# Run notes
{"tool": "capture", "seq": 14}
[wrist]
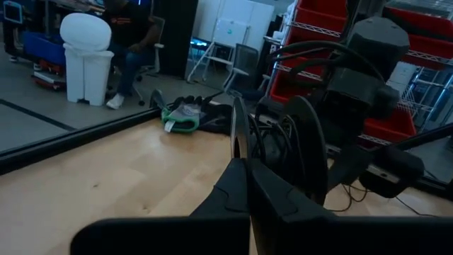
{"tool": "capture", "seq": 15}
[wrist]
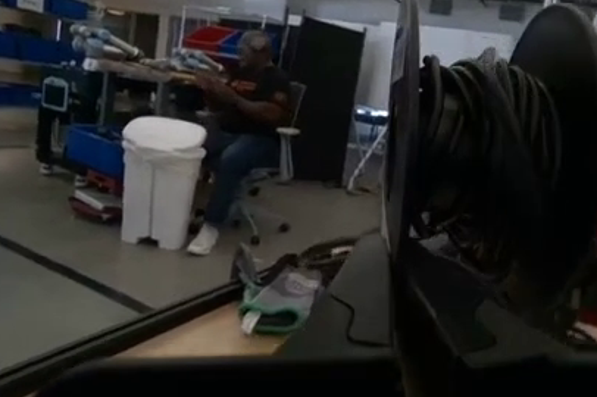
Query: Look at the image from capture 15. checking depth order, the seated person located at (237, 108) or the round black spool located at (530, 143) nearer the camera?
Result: The round black spool
